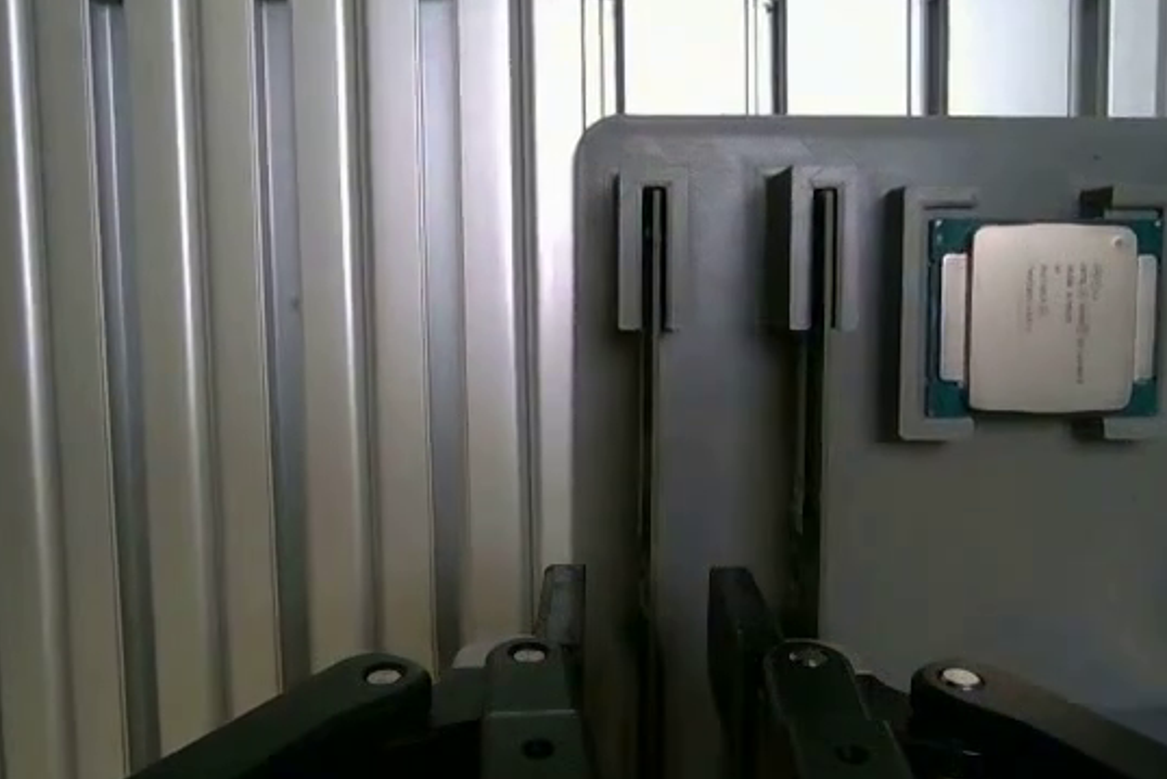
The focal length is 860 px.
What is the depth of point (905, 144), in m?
0.201
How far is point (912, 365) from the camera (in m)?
0.193
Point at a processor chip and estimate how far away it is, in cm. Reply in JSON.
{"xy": [1040, 317], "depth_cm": 18.9}
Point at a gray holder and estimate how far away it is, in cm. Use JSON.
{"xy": [1016, 534], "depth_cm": 20.5}
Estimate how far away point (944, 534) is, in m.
0.205
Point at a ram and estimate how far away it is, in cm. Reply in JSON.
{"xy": [653, 448], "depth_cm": 20.2}
